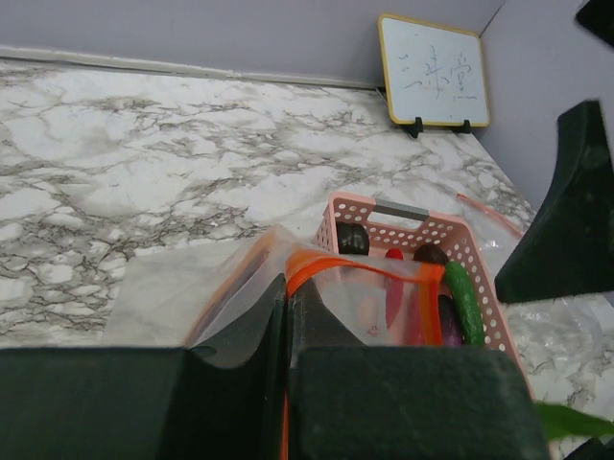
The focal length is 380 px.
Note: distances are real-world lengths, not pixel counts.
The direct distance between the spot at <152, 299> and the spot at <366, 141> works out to 467 mm.
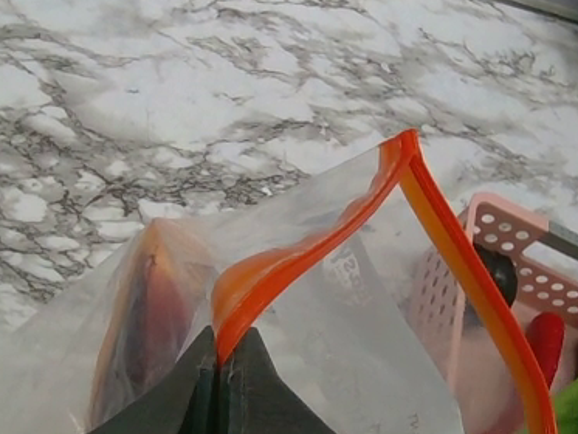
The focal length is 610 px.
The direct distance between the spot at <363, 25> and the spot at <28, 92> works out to 328 mm.
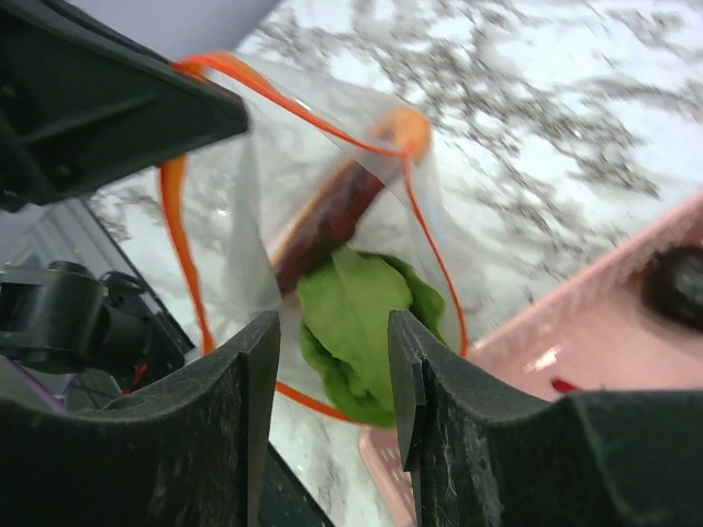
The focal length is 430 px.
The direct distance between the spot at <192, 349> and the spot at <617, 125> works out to 460 mm.
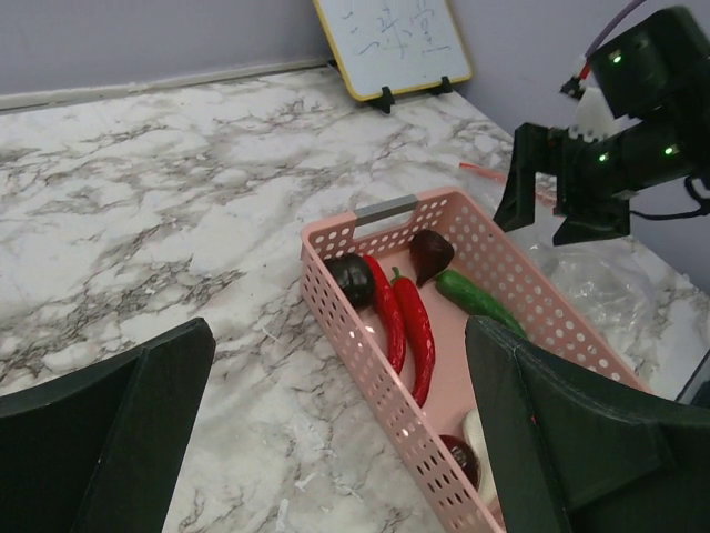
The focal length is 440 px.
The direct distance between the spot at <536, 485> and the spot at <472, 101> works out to 856 mm.
